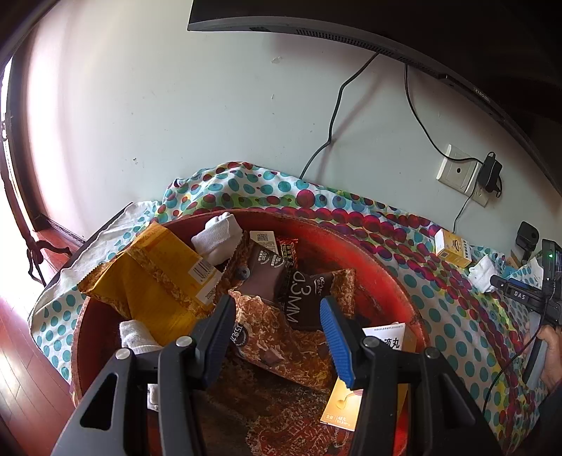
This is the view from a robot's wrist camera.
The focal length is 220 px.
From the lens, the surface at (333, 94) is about 31.2cm away.
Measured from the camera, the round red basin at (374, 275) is 23.7cm away.
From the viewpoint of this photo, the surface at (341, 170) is 39.7cm away.
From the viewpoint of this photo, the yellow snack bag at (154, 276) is 16.1cm away.
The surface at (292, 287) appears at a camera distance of 17.9cm.
